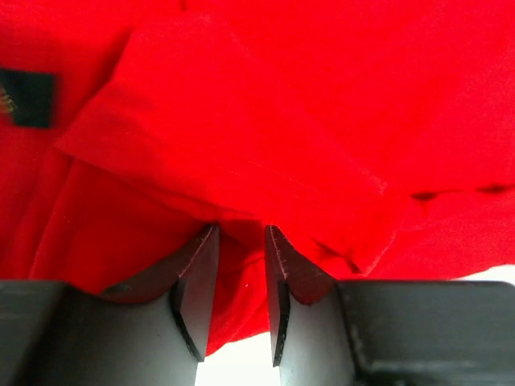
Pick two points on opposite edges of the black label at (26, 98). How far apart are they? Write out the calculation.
True size ≈ 1.6 cm
Edges: (24, 126), (29, 71)
Size in the image = √((29 - 24)² + (126 - 71)²) = 55 px
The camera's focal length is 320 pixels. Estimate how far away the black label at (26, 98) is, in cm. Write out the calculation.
Depth = focal length · true size / size in the image = 320 · 1.6 / 55 = 9.3 cm
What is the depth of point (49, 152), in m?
0.101
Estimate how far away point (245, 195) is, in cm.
14.3
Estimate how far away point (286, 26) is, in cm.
12.6
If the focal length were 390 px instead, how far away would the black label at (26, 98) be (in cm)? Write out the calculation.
Depth = focal length · true size / size in the image = 390 · 1.6 / 55 = 11.3 cm
